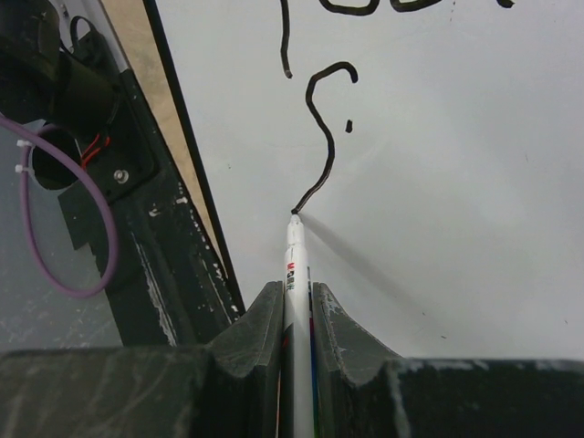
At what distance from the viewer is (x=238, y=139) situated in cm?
17.9

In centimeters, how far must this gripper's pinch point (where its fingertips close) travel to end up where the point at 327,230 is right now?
5.0

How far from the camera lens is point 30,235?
0.417 metres

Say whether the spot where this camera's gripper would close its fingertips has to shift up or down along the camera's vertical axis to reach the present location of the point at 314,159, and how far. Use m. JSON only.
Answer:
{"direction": "up", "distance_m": 0.054}

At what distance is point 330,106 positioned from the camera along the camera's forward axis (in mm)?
151

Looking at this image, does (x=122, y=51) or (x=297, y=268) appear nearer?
(x=297, y=268)

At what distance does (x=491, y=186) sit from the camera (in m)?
0.142

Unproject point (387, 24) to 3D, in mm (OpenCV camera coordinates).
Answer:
(31, -63, 127)

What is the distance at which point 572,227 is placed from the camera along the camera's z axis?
0.449ft

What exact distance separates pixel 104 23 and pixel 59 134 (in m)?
0.140

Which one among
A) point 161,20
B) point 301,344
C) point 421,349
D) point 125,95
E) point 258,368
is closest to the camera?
point 258,368

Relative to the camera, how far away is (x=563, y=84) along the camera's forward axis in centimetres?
11.5

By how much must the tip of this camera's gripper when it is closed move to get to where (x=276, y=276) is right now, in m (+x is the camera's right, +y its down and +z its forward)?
(-0.012, 0.005, 0.079)

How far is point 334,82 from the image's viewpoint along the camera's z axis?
14.5 centimetres

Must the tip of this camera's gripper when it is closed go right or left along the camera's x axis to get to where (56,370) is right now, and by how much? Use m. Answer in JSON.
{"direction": "left", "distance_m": 0.023}

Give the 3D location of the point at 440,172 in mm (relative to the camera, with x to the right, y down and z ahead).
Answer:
(56, -17, 147)

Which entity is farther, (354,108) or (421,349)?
(421,349)

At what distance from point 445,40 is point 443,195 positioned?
0.186 feet

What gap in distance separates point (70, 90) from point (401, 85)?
32.4cm

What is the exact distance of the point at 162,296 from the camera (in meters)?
0.344

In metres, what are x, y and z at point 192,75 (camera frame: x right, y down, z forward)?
(-0.042, -0.061, 0.169)

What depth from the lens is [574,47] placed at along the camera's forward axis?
109 millimetres

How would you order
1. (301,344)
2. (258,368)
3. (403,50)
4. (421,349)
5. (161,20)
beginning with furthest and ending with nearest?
(421,349) → (161,20) → (403,50) → (301,344) → (258,368)

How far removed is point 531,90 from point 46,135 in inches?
18.24

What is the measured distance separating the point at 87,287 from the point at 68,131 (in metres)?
0.152

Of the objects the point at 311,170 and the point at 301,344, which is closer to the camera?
the point at 301,344
